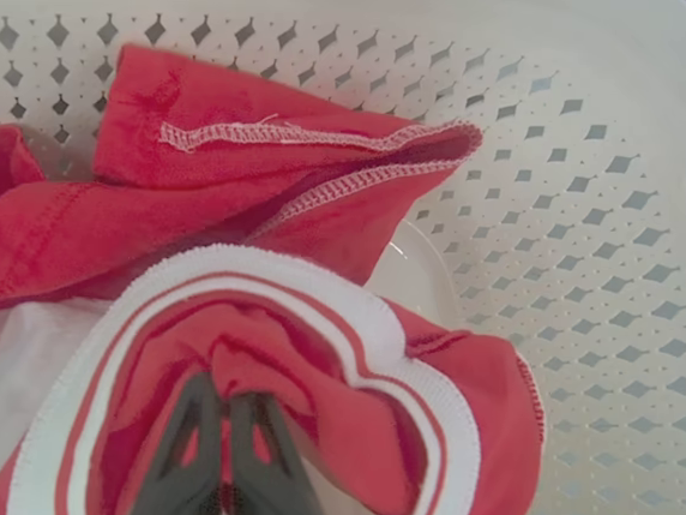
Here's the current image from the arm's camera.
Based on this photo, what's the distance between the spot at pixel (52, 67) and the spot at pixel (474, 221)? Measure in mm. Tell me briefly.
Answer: The distance from the spot at pixel (52, 67) to the spot at pixel (474, 221) is 157 mm.
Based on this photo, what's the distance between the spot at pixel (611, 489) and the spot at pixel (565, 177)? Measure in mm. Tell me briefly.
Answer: The distance from the spot at pixel (611, 489) to the spot at pixel (565, 177) is 102 mm.
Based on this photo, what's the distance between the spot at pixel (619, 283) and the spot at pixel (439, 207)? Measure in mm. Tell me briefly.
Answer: The distance from the spot at pixel (619, 283) to the spot at pixel (439, 207) is 69 mm.
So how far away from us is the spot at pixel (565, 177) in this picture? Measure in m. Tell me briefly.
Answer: The spot at pixel (565, 177) appears at a camera distance of 0.210 m.
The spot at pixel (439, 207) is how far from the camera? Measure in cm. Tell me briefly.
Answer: The distance from the camera to the spot at pixel (439, 207) is 24.2 cm.
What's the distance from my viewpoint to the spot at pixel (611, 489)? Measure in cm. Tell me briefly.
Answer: The spot at pixel (611, 489) appears at a camera distance of 19.8 cm.
